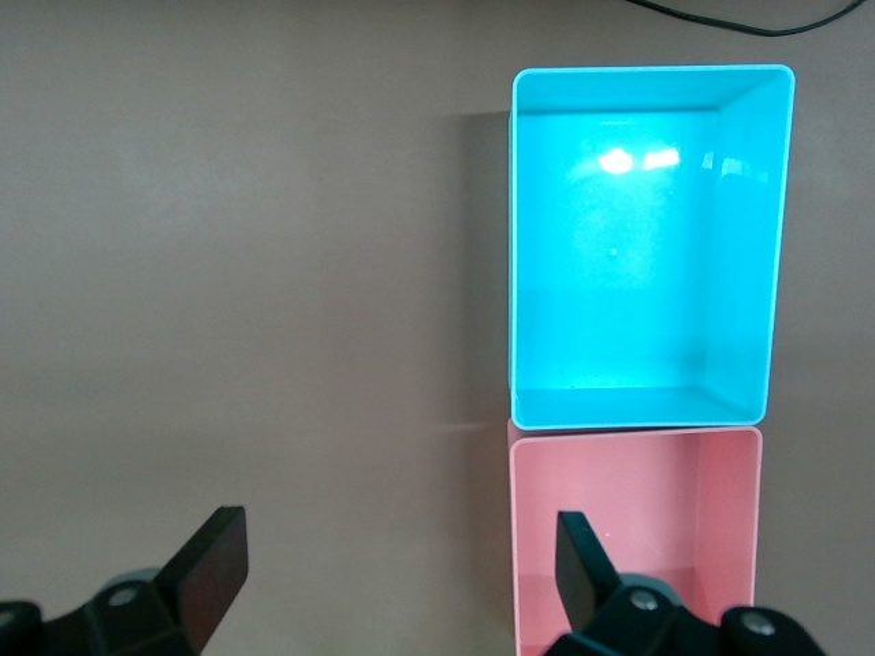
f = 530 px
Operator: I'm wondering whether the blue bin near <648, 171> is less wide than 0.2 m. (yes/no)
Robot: no
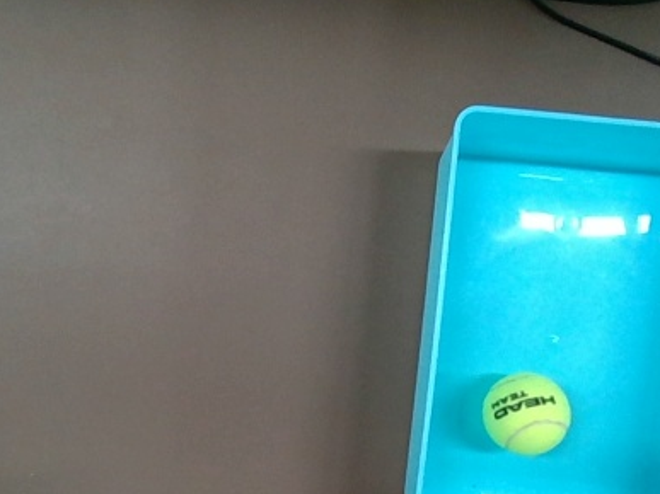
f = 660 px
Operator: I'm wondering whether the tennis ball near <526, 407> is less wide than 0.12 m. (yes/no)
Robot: yes
